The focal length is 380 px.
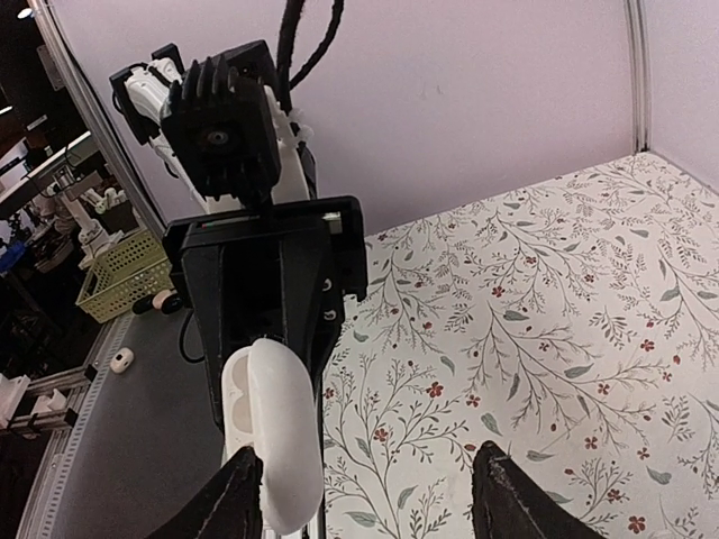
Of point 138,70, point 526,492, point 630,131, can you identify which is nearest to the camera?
point 526,492

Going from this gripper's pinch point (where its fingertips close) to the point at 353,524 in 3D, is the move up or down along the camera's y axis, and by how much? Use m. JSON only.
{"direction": "down", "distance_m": 0.191}

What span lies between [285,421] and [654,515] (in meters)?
0.33

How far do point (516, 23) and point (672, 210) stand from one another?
409mm

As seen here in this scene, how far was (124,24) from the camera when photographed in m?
0.47

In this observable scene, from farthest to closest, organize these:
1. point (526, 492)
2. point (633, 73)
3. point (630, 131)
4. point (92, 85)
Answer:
point (630, 131), point (633, 73), point (92, 85), point (526, 492)

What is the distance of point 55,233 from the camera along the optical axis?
2.49 m

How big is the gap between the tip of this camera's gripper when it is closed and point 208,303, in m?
0.09

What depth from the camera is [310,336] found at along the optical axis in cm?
14.6

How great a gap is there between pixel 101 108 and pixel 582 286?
821 millimetres

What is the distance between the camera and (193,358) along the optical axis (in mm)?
574

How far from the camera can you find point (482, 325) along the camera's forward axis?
1.472 ft

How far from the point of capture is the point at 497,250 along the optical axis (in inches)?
21.33

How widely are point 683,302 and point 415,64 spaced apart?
538mm

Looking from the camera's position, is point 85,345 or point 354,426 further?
point 85,345

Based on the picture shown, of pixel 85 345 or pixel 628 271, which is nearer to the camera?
pixel 628 271

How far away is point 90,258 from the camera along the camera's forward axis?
3.539 ft

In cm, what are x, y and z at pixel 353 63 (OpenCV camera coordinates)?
(-1.2, -33.5, 56.9)

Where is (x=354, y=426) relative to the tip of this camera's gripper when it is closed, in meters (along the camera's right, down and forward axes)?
(-0.008, 0.122, 0.305)

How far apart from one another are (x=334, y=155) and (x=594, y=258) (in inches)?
18.03

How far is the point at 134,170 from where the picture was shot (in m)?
0.62

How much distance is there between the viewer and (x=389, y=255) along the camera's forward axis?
62.2 centimetres

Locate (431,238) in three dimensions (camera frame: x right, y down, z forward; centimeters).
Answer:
(11.7, -4.8, 62.0)

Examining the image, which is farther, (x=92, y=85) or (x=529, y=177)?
(x=529, y=177)

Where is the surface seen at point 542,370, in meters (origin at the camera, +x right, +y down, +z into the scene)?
(0.195, 0.110, 0.371)

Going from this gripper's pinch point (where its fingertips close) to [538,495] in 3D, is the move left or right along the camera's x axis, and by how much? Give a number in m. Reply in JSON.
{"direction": "right", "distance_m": 0.035}

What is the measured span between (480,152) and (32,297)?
3581 millimetres
